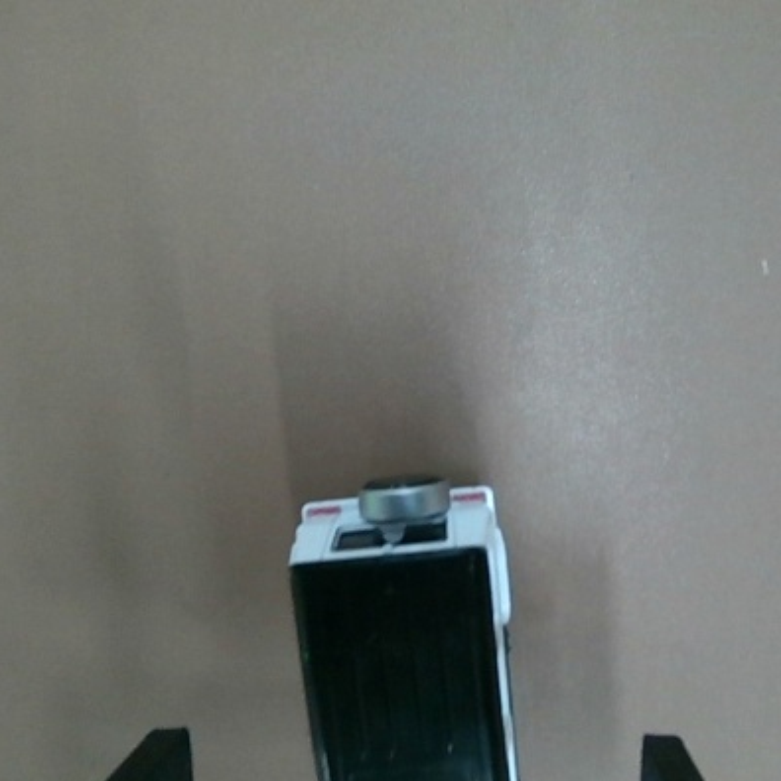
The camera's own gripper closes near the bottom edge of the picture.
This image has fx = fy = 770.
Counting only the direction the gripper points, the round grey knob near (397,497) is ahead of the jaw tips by two centimetres.
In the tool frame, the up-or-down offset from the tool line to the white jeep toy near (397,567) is four centimetres up.
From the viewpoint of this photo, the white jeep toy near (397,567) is seventeen centimetres away.
